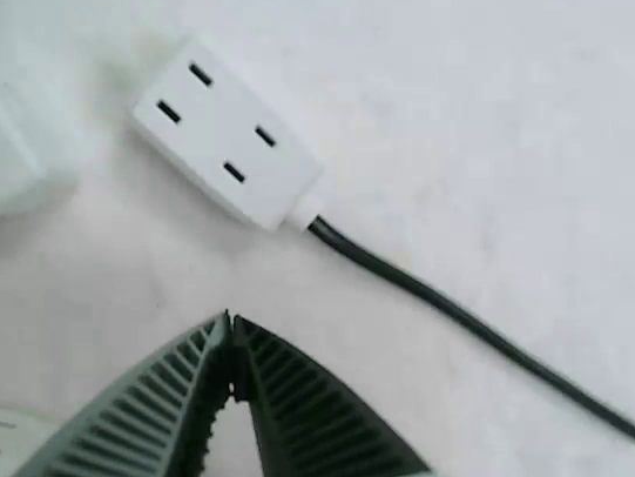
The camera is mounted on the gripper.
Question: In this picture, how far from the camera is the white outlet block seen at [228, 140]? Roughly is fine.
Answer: About 14 cm.

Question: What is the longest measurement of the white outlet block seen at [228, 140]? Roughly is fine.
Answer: About 6 cm.

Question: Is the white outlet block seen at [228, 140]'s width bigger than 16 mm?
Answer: Yes.

